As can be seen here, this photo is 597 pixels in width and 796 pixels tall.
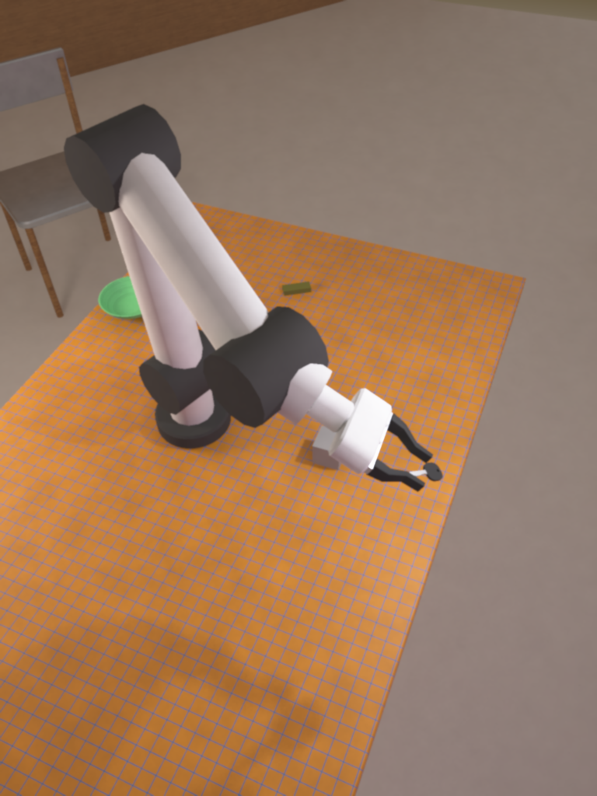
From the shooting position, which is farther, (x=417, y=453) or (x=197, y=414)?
(x=197, y=414)

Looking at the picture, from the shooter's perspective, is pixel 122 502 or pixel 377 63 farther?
pixel 377 63

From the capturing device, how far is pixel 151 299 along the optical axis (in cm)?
106.6

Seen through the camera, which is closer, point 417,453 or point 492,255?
point 417,453

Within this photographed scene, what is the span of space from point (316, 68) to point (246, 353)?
13.672ft

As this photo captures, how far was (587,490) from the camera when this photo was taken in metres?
2.278

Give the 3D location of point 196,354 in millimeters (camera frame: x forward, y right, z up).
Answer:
(1166, -170, 73)

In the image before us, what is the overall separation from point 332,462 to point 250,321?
45.2 cm

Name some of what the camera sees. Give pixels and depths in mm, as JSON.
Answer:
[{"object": "key", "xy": [430, 472], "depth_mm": 886}]

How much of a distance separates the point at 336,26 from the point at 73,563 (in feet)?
15.612

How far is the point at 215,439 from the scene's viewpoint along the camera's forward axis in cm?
127.8

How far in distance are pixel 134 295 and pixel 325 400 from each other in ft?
2.786

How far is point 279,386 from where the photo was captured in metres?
0.815

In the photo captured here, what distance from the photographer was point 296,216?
335.0 centimetres

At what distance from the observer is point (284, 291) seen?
154.8 cm

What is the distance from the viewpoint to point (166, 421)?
1274 mm

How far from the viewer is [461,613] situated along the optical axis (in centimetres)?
200.7

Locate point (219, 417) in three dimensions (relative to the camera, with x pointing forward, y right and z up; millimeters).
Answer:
(1278, -143, -35)
